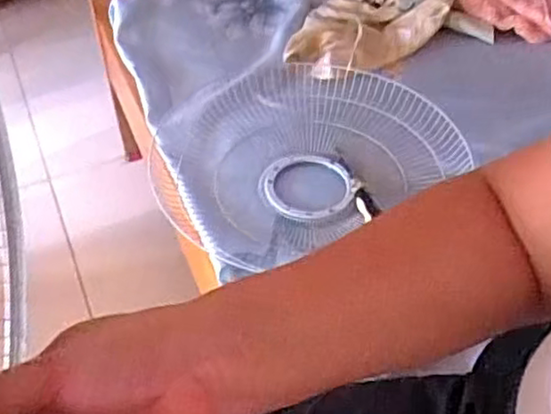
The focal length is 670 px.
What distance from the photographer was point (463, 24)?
3.774ft

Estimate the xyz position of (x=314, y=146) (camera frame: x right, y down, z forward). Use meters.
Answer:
(0.058, -0.090, 0.991)

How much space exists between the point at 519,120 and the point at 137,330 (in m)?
0.846

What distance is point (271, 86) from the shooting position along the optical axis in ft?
3.448

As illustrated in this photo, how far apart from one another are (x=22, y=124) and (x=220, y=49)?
73.6 cm

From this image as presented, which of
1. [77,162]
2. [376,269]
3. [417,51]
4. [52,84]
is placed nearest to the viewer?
[376,269]

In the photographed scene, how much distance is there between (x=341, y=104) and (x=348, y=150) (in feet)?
0.293

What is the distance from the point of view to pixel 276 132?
100.6 centimetres

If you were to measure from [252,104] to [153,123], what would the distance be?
0.177 metres

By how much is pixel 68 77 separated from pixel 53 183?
375 mm

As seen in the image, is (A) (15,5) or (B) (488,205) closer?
(B) (488,205)

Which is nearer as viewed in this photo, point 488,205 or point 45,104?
point 488,205

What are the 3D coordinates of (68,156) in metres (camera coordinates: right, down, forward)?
(-0.455, -0.113, 1.488)

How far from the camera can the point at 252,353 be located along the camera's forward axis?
12.05 inches

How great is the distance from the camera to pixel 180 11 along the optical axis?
123.7 centimetres

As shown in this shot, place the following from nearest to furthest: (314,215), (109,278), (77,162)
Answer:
(314,215)
(109,278)
(77,162)

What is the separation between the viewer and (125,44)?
1194 millimetres

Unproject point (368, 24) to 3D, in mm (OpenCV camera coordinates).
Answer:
(166, -327, 1182)

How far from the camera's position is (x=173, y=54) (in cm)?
116.6

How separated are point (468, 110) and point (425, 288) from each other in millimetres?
758

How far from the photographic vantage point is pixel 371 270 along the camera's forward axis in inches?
13.45

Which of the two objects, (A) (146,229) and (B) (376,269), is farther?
(A) (146,229)

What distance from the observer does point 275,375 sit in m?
0.316
